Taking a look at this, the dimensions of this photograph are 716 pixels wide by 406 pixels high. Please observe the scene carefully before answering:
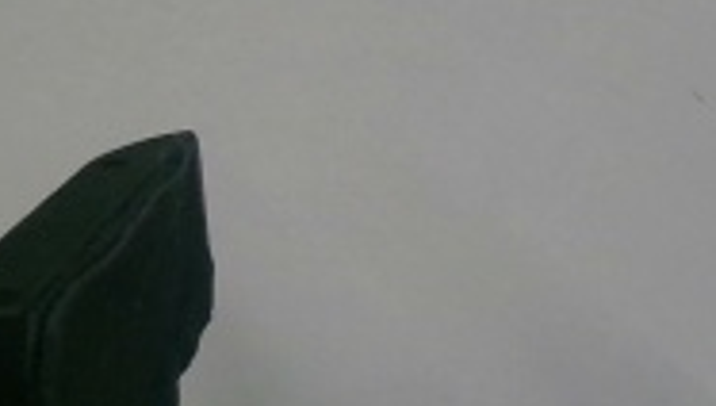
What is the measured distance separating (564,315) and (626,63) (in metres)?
0.101

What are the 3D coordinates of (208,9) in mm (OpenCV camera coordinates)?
(-40, -52, 227)

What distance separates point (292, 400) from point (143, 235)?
0.085m

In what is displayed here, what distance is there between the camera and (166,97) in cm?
20.3

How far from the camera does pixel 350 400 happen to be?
0.160m

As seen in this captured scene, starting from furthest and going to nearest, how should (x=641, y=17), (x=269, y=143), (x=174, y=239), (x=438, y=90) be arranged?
1. (x=641, y=17)
2. (x=438, y=90)
3. (x=269, y=143)
4. (x=174, y=239)

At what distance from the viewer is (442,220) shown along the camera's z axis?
0.632ft

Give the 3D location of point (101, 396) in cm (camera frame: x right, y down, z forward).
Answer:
(-2.1, 1.6, 7.4)

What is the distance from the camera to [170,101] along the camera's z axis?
0.663ft

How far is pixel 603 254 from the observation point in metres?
0.194

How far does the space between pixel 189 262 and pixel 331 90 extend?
0.425 feet

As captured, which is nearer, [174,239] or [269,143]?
[174,239]

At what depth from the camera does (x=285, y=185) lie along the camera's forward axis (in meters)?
0.192

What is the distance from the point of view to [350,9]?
23.9 cm

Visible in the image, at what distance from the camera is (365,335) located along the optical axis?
17.0 centimetres

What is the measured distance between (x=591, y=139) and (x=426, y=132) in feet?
0.152

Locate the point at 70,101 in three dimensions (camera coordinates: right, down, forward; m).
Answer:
(-0.064, -0.024, 0.197)

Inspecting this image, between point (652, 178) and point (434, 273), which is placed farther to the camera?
point (652, 178)

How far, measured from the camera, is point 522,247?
0.191m

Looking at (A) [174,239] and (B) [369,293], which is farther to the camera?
(B) [369,293]

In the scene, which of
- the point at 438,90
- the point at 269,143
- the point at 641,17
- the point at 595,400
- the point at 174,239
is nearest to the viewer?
the point at 174,239

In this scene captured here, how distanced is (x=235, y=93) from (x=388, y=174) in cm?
4.3

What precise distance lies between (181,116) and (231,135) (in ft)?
0.041
